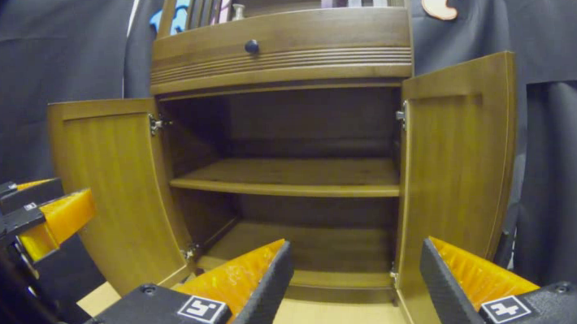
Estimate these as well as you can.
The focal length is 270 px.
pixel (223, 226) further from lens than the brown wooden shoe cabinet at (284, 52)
yes
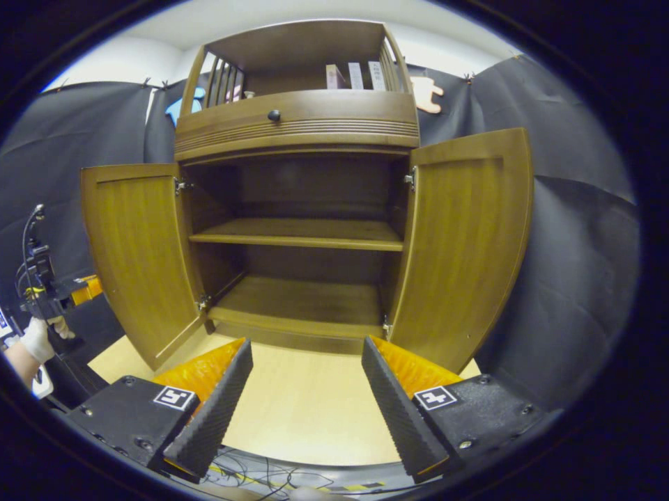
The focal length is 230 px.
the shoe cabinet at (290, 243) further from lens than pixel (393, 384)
yes
